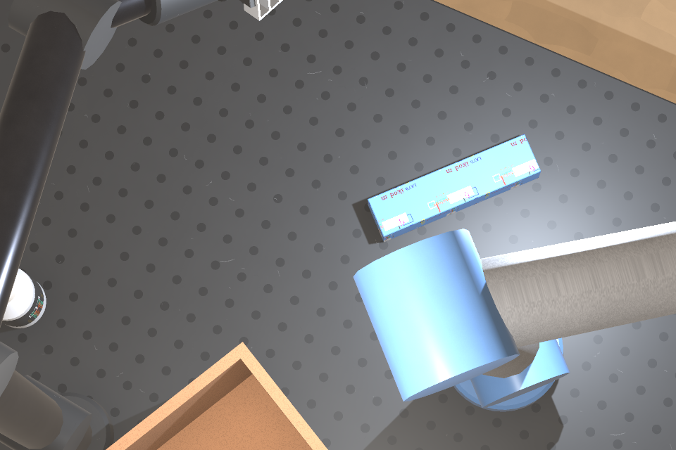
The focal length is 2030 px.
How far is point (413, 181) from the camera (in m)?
2.129
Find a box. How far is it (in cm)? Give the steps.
Position in the image: (454, 188)
Opposite edges: (374, 221), (533, 155)
Size in pixels = √((533 - 374)² + (221 - 155)²) = 172 px
Real size ≈ 18.0 cm
Depth = focal length × real size / size in pixels = 2030 × 18.0 / 172 = 212.4 cm
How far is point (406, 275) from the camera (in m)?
1.502
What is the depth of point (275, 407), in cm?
212.9
